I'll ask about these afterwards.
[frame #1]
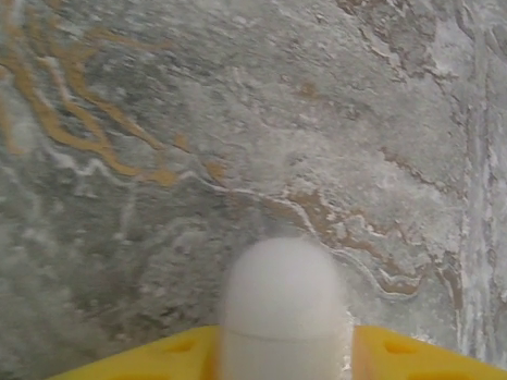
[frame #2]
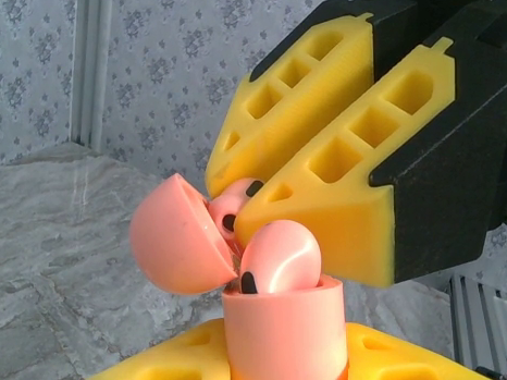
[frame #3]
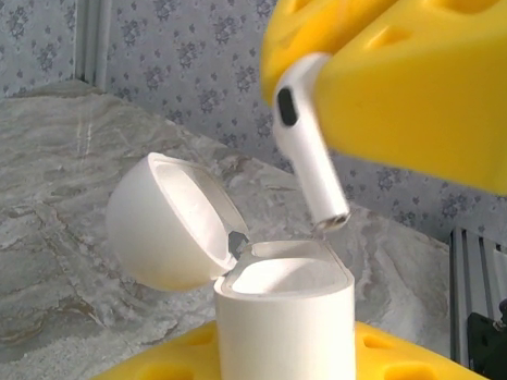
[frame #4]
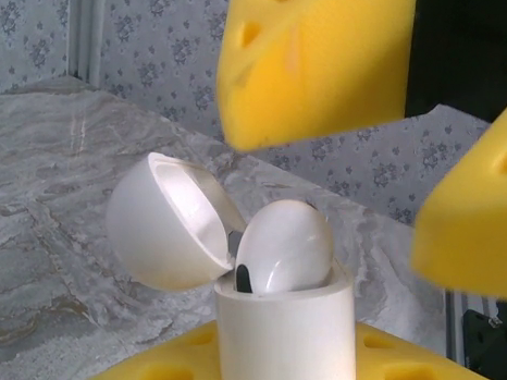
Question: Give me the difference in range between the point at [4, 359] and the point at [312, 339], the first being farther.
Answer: approximately 27.9 cm

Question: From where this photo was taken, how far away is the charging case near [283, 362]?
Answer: approximately 5.6 cm

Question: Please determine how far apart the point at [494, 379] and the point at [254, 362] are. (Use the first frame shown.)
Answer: approximately 3.9 cm

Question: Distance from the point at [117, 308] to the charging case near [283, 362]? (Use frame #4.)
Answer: approximately 37.9 cm

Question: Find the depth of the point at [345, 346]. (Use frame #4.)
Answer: approximately 6.0 cm

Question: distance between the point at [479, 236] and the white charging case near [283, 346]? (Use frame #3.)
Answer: approximately 71.0 cm

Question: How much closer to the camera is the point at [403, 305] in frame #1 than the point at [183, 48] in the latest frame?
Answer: 57.9 cm

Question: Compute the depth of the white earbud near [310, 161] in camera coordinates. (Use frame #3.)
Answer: approximately 6.1 cm

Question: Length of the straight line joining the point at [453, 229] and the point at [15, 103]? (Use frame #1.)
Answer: approximately 19.5 cm

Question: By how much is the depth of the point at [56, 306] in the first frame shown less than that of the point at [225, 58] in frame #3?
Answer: 64.5 cm

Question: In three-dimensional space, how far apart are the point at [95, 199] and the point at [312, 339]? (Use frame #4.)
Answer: approximately 50.1 cm

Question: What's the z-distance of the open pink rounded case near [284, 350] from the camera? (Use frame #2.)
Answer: approximately 6.2 cm

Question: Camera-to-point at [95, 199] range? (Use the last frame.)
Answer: approximately 51.7 cm

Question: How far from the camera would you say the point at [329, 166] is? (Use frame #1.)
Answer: approximately 15.1 cm

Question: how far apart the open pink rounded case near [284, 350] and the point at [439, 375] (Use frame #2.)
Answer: approximately 2.5 cm

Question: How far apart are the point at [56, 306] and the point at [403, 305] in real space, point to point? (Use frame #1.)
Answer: approximately 13.6 cm

